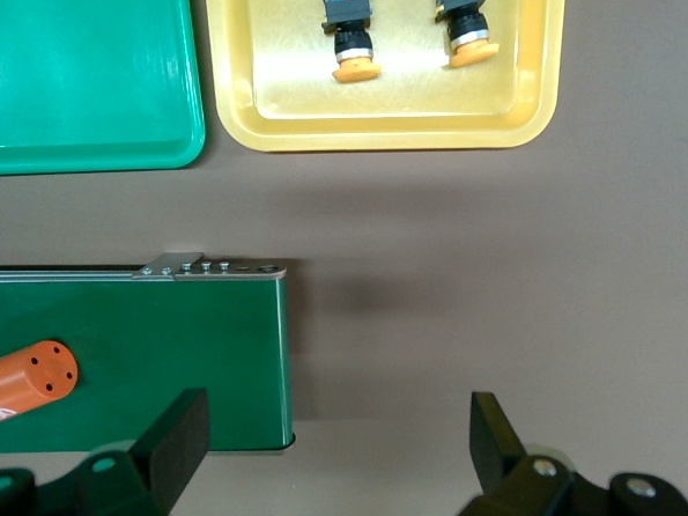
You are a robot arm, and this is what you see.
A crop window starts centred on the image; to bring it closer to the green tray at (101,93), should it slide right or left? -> left
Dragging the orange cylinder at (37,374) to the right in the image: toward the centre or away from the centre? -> toward the centre
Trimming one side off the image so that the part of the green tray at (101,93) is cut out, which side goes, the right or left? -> left
